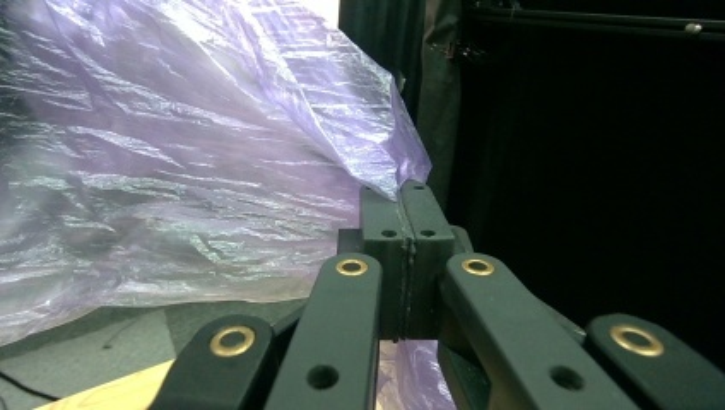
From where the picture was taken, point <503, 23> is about 47.5 in away.
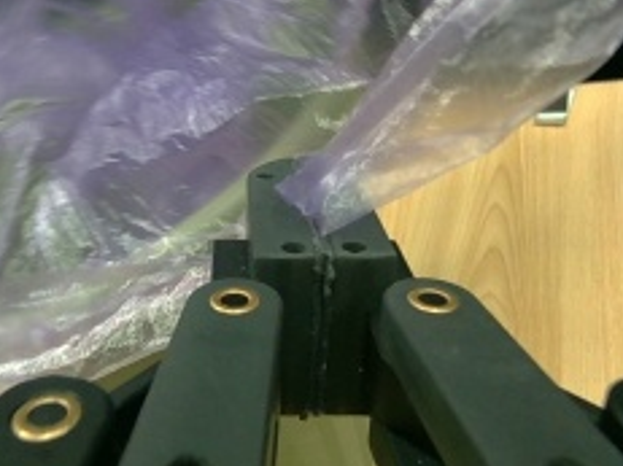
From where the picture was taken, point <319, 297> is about 3.4 in away.
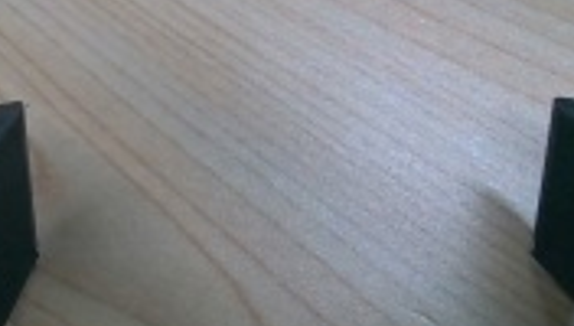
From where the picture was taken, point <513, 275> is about 4.2 in away.
